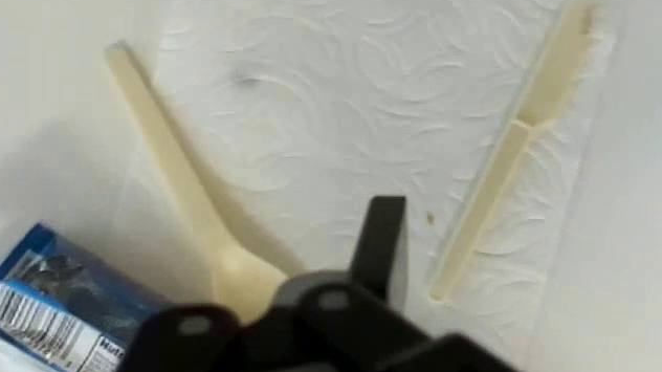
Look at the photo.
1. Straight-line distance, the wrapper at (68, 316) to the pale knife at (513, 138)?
The distance is about 190 mm.
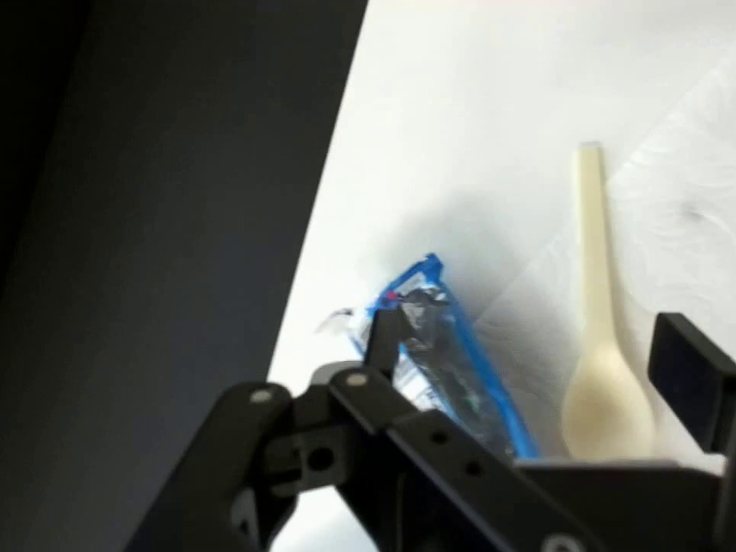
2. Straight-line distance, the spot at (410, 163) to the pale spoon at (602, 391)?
The distance is about 144 mm.
